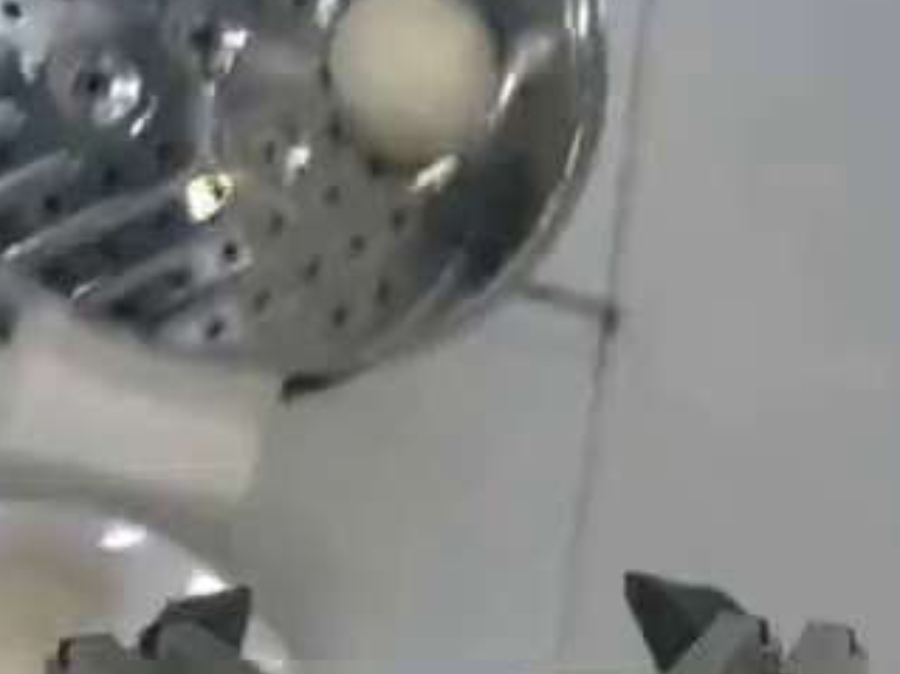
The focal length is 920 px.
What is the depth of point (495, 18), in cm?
40.7
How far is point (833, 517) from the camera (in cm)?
70.6
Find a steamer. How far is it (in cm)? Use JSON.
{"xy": [170, 105], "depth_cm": 36.0}
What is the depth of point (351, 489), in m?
0.530
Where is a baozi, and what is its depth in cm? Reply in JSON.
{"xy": [410, 69], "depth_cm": 37.1}
